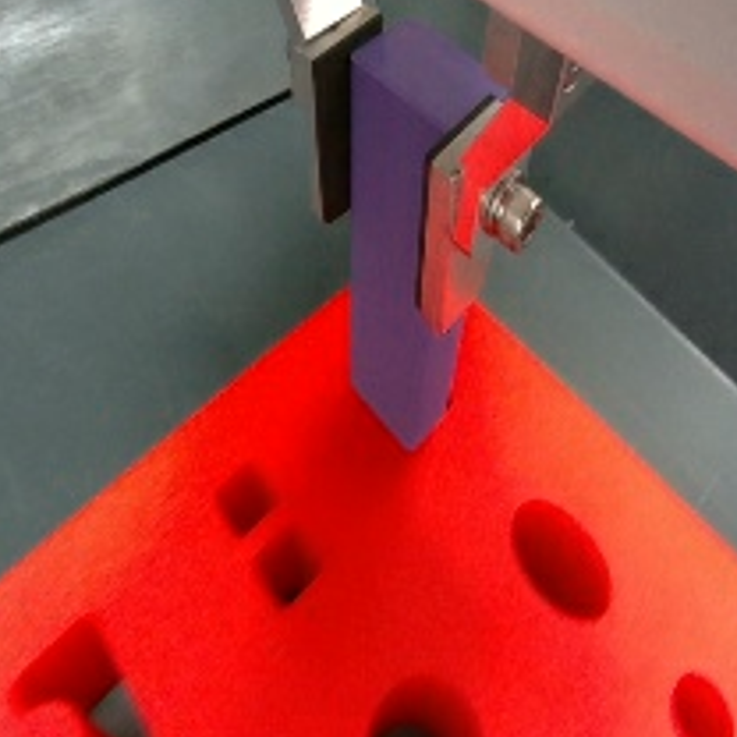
Do you think the spot at (83,387) or the spot at (480,366) is closer to the camera?
Weighing the spot at (83,387) against the spot at (480,366) for camera distance, the nearer is the spot at (480,366).
What depth would a depth sensor at the camera report for the spot at (650,186)?
The spot at (650,186) has a depth from the camera of 298 millimetres.
From where the camera is, is the spot at (465,83) the more distant one compared to the spot at (1,625)? (Y/N)
N
Let me know the depth of the spot at (334,483).
The camera's distance to the spot at (334,483) comes out to 203 millimetres.
What is the depth value of the spot at (501,83)?
The spot at (501,83) has a depth from the camera of 120 millimetres.
